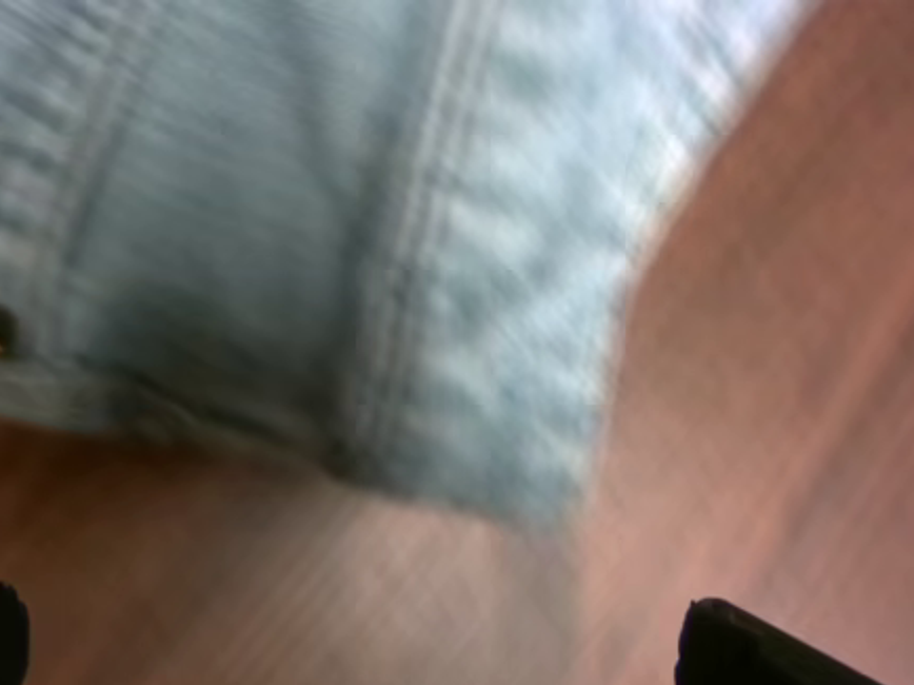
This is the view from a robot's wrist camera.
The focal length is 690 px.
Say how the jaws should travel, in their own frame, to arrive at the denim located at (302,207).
0.9 centimeters left, then 4.8 centimeters up, then 4.7 centimeters forward
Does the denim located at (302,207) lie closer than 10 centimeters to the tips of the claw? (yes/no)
Yes
